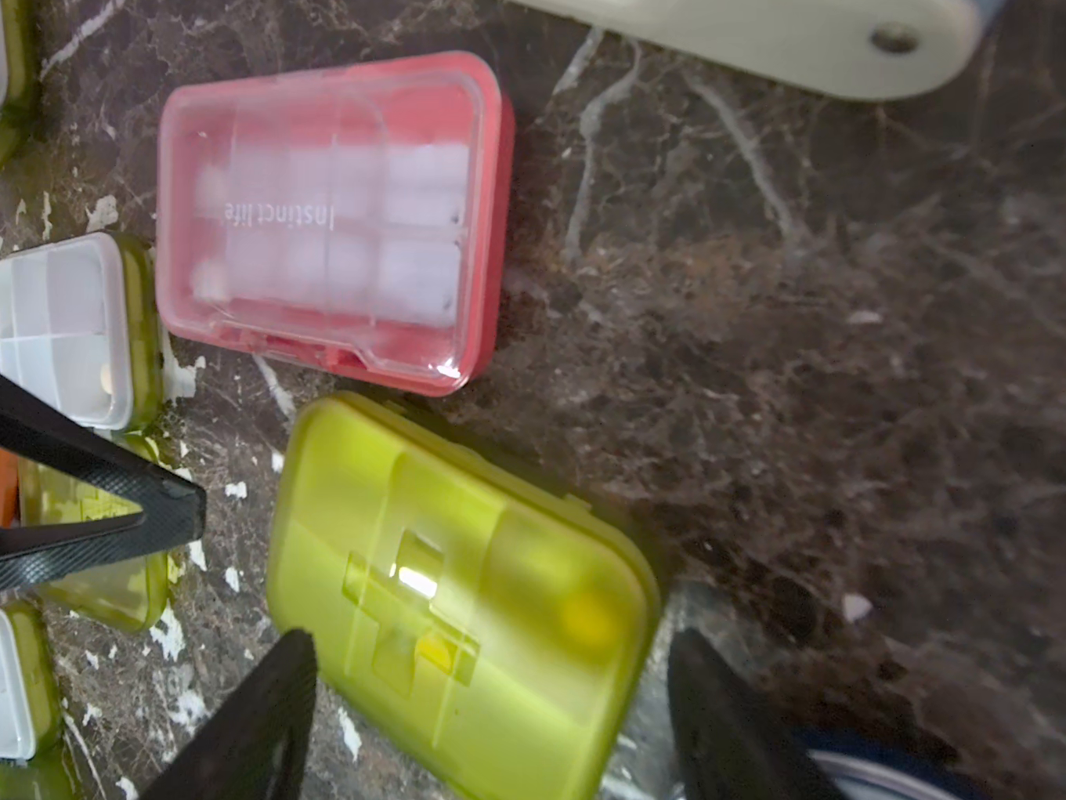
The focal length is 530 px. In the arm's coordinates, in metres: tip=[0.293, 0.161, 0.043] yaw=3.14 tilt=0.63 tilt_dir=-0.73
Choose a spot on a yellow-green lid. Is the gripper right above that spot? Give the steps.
Yellow-green lid: at (473, 599)
Where the gripper would land: (522, 620)
Error right in the picture ≈ -0.012 m
Error up in the picture ≈ 0.001 m
Picture right, in the arm's axes = (cos(yaw), sin(yaw)) = (cos(3.14), sin(3.14)) = (-1.000, 0.002)
Picture up, in the arm's axes = (-sin(yaw), cos(yaw)) = (-0.002, -1.000)
Move = error right * picture right + error up * picture up = -0.012 * (-1.000, 0.002) + 0.001 * (-0.002, -1.000) = (0.012, -0.001) m
Goal = tip + move = (0.293, 0.161) + (0.012, -0.001) = (0.305, 0.160) m
Length of the move = sqrt(0.012^2 + (-0.001)^2) = 0.012 m
Lined up (within 0.02 m)? 0.012 < 0.02, so yes
